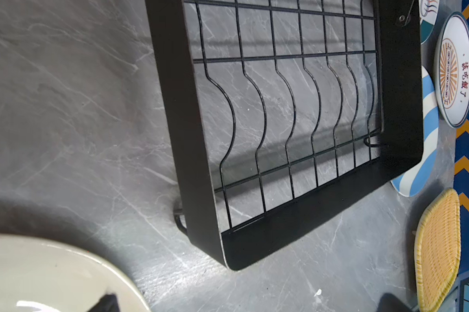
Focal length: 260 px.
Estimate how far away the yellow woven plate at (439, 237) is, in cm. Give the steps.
Actual size ≈ 20.9 cm
Edge pixels: (437, 197), (437, 309)
Size in pixels = 309 - 197 = 112 px
Depth = focal length × actual size / size in pixels = 260 × 20.9 / 112 = 48.5 cm
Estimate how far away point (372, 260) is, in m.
0.395
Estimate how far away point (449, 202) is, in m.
0.509
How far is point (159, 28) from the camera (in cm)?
15.1
